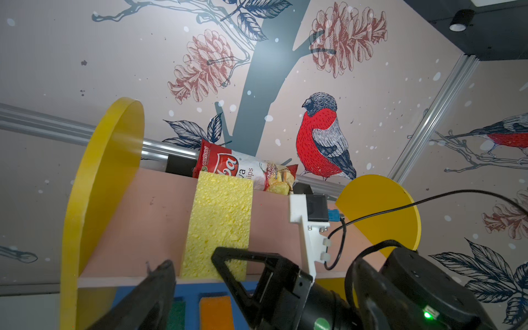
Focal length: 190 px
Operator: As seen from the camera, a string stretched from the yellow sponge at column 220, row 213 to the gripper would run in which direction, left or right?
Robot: Right.
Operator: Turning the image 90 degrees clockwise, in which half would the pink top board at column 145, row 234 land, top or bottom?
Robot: Top.
